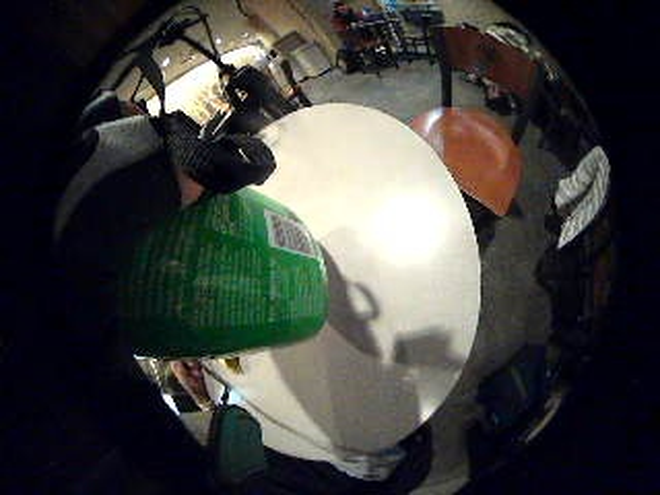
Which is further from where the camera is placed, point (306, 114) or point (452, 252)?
point (306, 114)

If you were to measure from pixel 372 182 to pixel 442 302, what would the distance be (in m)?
0.129

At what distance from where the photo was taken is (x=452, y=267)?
0.342ft

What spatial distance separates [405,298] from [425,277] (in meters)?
0.024

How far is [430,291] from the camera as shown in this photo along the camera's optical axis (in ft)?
0.354

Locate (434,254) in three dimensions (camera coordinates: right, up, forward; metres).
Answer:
(0.081, -0.013, 0.113)

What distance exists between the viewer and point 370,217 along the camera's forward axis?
0.146m

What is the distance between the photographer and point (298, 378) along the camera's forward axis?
13.3cm

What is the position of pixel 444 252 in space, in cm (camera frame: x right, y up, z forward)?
(8.9, -1.2, 11.0)

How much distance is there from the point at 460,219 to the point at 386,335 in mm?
116

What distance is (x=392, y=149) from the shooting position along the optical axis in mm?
153

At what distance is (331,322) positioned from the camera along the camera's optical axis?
137 millimetres

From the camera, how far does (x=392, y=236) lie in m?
0.132

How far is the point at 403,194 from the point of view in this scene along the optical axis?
0.448 feet

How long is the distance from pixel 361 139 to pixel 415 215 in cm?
12.3

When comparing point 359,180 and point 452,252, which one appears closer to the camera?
point 452,252

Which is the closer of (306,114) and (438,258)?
(438,258)

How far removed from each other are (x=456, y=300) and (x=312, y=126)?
12.14 inches

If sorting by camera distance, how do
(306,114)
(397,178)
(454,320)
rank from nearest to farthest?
(454,320) → (397,178) → (306,114)

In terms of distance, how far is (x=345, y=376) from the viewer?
0.116 metres

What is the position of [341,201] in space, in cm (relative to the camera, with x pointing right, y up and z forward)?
(0.7, 4.0, 16.5)

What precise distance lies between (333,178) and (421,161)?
100mm

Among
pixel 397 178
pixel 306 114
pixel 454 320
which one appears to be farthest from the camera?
pixel 306 114
